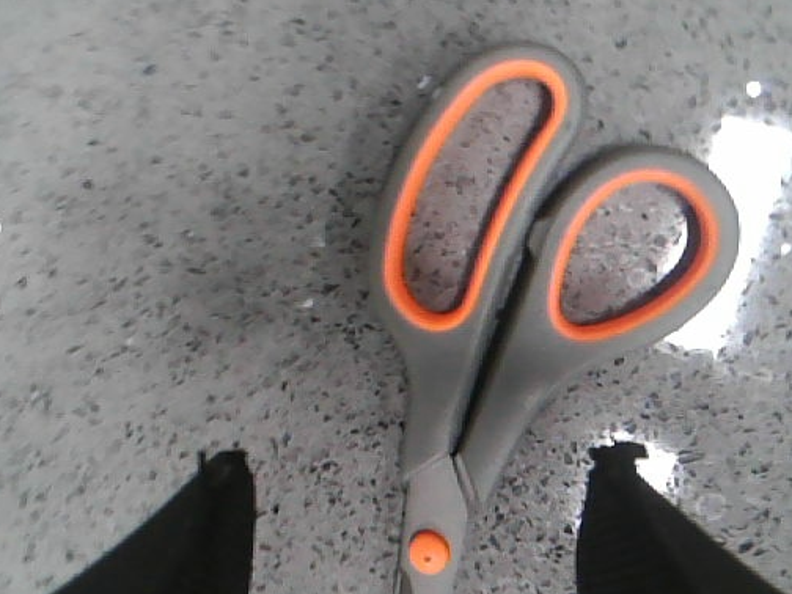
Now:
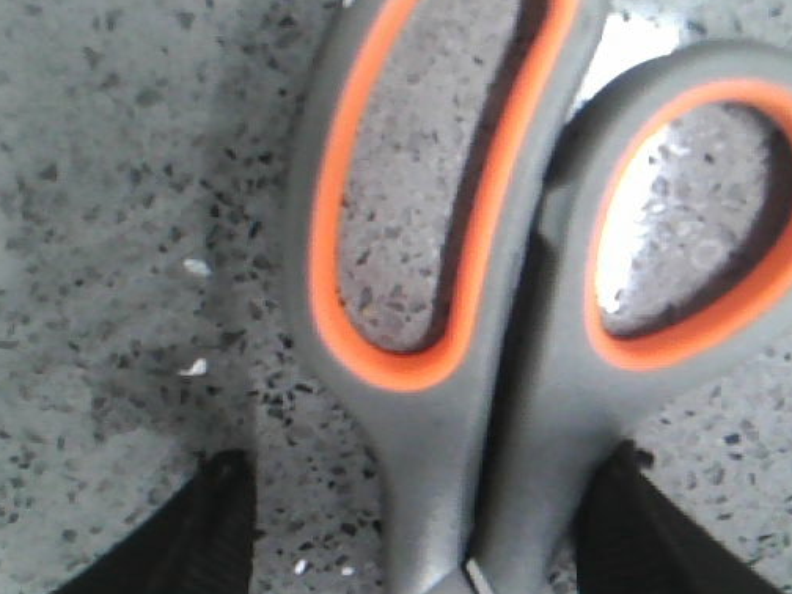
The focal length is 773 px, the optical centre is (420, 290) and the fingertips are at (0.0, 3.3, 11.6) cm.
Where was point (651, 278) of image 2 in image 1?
[599, 288]
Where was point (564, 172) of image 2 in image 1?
[548, 211]
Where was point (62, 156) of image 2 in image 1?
[253, 164]
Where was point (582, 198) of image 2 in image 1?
[555, 227]
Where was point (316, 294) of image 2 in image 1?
[387, 263]
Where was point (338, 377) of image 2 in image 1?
[391, 317]
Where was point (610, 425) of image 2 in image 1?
[558, 374]
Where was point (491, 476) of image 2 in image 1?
[478, 398]
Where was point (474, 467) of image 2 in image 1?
[468, 390]
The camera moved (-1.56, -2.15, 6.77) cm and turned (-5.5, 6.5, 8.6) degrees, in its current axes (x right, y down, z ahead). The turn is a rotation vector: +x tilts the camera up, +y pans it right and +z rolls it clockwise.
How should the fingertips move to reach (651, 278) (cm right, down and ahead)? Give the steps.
Match in image 1: (599, 288)
Lens distortion: small
Without the rotation = (599, 288) rotated by (5.5, -6.5, -8.6) degrees = (502, 195)
Disparity in x = 502 − 651 = -149 px
Pixels from centre = 502 − 420 = 82 px
Depth = (focal length × move right − pixels from centre × move ahead) / disparity = (773 × (-1.56) − 82 × 6.77) / (-149) = (-1205.88 − 555.14) / (-149) = -1761.02 / (-149) = 11.8 cm
Right of the camera = (x − centre x) × depth / focal length = (651 − 420) × 11.8 / 773 = 3.5 cm
Down from the camera = (y − centre y) × depth / focal length = (278 − 290) × 11.8 / 773 = -0.2 cm
Offset = (right, down, depth) − fingertips = (3.5, -0.2, 11.8) − (0.0, 3.3, 11.6) = (3.5, -3.5, 0.2) cm
Would the fingertips close on that exact spot? no
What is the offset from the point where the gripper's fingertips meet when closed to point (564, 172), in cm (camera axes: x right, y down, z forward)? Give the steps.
Match in image 1: (548, 211)
Lens distortion: small
Without the rotation = (548, 211) rotated by (5.5, -6.5, -8.6) degrees = (442, 125)
Disparity in x = 442 − 564 = -122 px
Pixels from centre = 442 − 420 = 22 px
Depth = (focal length × move right − pixels from centre × move ahead) / disparity = (773 × (-1.56) − 22 × 6.77) / (-122) = (-1205.88 − 148.94) / (-122) = -1354.82 / (-122) = 11.1 cm
Right of the camera = (x − centre x) × depth / focal length = (564 − 420) × 11.1 / 773 = 2.1 cm
Down from the camera = (y − centre y) × depth / focal length = (172 − 290) × 11.1 / 773 = -1.7 cm
Offset = (right, down, depth) − fingertips = (2.1, -1.7, 11.1) − (0.0, 3.3, 11.6) = (2.1, -5.0, -0.5) cm
Would the fingertips close on that exact spot? no
